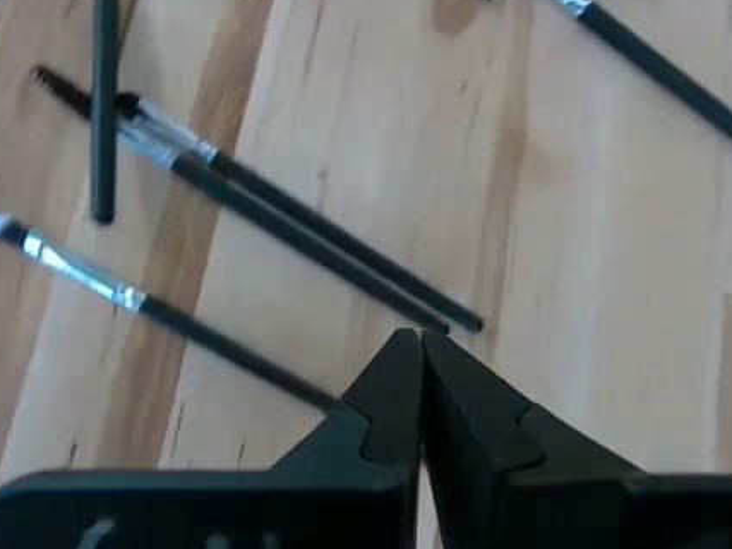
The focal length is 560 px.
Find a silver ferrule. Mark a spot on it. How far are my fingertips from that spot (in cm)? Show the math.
Where the fingertips would meet: pixel (427, 361), depth ≈ 11.0 cm
Silver ferrule: pixel (57, 259), depth ≈ 17.2 cm
Forward = object depth − fingertip depth = 17.2 − 11.0 = 6.2 cm
Right of the fingertips ≈ -10.9 cm
Down from the fingertips ≈ -2.0 cm
Total distance = √(forward² + right² + down²) = √(6.2² + (-10.9)² + (-2.0)²) = 12.7 cm
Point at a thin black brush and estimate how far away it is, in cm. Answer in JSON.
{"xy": [100, 132], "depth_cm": 17.1}
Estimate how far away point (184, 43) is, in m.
0.190
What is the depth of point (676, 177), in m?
0.207
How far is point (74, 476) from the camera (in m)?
0.034
